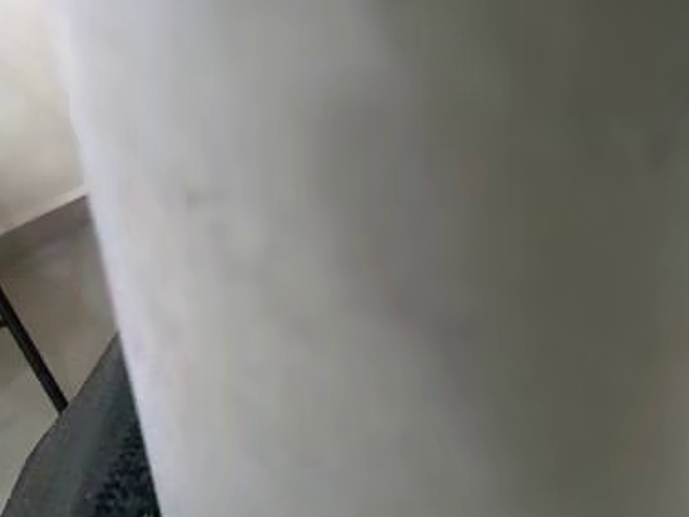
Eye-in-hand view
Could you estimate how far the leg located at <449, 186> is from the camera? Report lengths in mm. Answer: Roughly 48 mm.
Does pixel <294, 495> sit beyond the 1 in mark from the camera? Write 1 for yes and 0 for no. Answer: 1
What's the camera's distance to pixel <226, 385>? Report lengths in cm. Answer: I'd say 5.9 cm.
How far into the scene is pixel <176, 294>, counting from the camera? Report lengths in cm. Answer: 5.8 cm, roughly.
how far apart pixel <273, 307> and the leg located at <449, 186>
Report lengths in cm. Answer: The distance is about 1.6 cm.
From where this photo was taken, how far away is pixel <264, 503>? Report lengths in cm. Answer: Its depth is about 6.3 cm.
